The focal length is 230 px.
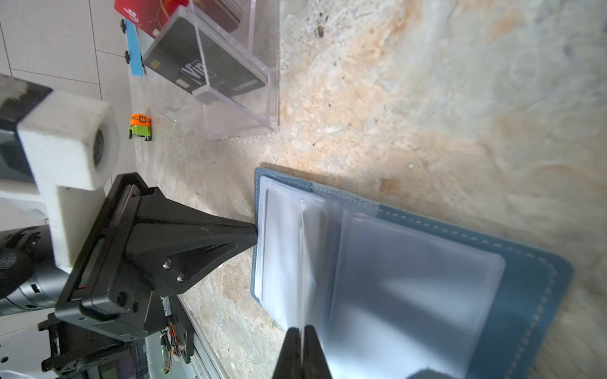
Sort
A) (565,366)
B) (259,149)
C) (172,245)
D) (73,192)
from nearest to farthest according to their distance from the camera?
1. (565,366)
2. (73,192)
3. (172,245)
4. (259,149)

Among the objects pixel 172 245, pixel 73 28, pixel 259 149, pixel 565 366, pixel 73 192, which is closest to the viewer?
pixel 565 366

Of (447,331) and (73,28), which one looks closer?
(447,331)

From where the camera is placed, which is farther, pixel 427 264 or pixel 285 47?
pixel 285 47

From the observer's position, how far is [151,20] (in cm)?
16.4

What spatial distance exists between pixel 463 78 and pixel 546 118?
26 millimetres

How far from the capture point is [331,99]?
0.12m

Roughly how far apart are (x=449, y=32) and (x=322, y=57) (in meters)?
0.06

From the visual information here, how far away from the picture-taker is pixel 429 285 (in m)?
0.09

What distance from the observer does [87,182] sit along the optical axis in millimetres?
101

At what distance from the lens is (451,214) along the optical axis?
0.09 meters

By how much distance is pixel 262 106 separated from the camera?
16.0cm

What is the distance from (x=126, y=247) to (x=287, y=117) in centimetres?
12.1

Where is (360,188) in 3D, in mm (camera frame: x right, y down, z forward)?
(28, 0, 115)

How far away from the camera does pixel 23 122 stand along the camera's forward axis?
0.267ft

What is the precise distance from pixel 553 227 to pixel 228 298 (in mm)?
248

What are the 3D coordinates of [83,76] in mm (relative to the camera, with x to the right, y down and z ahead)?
(-451, -217, 477)

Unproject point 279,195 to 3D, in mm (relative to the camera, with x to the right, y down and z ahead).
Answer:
(-16, 4, 145)

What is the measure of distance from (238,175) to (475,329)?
177 mm

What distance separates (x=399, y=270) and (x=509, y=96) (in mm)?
67

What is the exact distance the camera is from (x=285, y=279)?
14.4 cm

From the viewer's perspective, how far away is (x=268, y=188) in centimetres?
15.5
